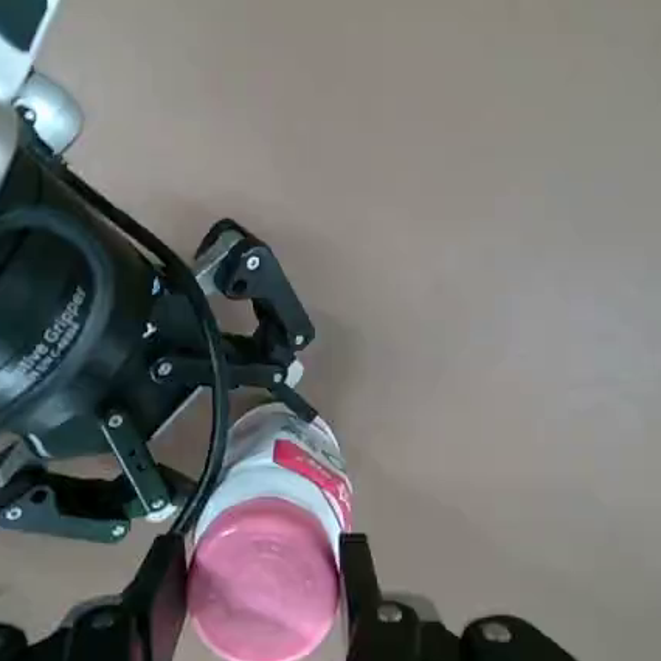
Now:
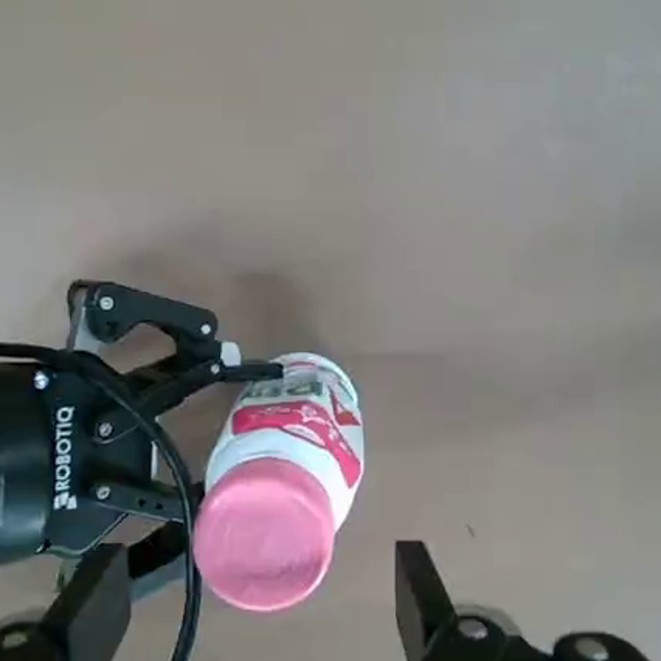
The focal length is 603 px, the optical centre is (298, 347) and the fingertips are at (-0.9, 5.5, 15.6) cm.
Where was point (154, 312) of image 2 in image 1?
[277, 297]
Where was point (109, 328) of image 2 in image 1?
[236, 284]
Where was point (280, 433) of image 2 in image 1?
[319, 494]
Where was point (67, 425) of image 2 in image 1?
[143, 342]
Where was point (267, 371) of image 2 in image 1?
[302, 410]
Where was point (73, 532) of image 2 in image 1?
[59, 439]
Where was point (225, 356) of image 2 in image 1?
[290, 372]
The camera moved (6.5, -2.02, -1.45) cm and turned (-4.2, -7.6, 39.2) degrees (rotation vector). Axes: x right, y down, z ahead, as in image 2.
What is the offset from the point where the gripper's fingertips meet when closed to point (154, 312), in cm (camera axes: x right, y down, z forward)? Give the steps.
Same point in image 1: (277, 297)
Lens distortion: small
Without the rotation = (277, 297) rotated by (4.2, 7.6, -39.2) degrees = (309, 254)
Disparity in x = 309 - 154 = 155 px
Pixels from centre = 309 - 298 = 11 px
Depth = (focal length · move right - pixels from centre · move ahead) / disparity = (603 · 6.5 - 11 · (-1.45)) / 155 = (3919.5 - (-15.95)) / 155 = 3935.45 / 155 = 25.4 cm
Right of the camera = (x - centre x) · depth / focal length = (154 - 298) · 25.4 / 603 = -6.1 cm
Down from the camera = (y - centre y) · depth / focal length = (312 - 347) · 25.4 / 603 = -1.5 cm
From the fingertips = (right, down, depth) - fingertips = (-6.1, -1.5, 25.4) - (-0.9, 5.5, 15.6) = (-5.2, -7.0, 9.8) cm
Between the fingers? no
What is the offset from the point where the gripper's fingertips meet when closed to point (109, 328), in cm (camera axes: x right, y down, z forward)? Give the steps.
Same point in image 1: (236, 284)
Lens distortion: small
Without the rotation = (236, 284) rotated by (4.2, 7.6, -39.2) degrees = (270, 270)
Disparity in x = 270 - 109 = 161 px
Pixels from centre = 270 - 298 = -28 px
Depth = (focal length · move right - pixels from centre · move ahead) / disparity = (603 · 6.5 - (-28) · (-1.45)) / 161 = (3919.5 - 40.6) / 161 = 3878.9 / 161 = 24.1 cm
Right of the camera = (x - centre x) · depth / focal length = (109 - 298) · 24.1 / 603 = -7.6 cm
Down from the camera = (y - centre y) · depth / focal length = (328 - 347) · 24.1 / 603 = -0.8 cm
From the fingertips = (right, down, depth) - fingertips = (-7.6, -0.8, 24.1) - (-0.9, 5.5, 15.6) = (-6.7, -6.3, 8.5) cm
Between the fingers? no
